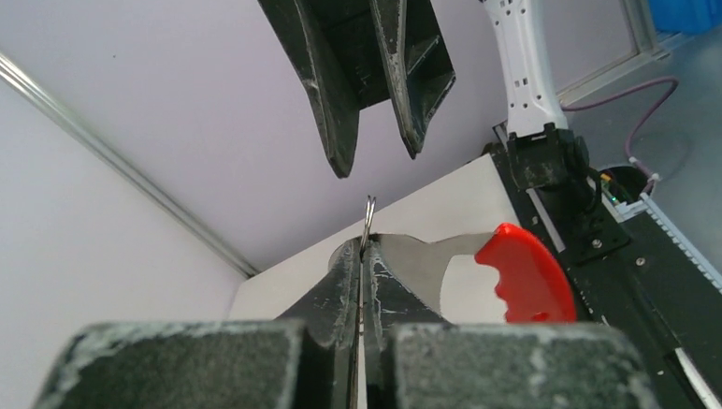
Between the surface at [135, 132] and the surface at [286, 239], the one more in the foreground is the surface at [135, 132].
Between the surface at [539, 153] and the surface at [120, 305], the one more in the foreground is the surface at [539, 153].
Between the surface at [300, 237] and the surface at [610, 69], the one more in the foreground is the surface at [610, 69].
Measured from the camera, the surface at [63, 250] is seventy-three centimetres away.
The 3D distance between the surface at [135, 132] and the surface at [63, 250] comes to twenty-eight centimetres.
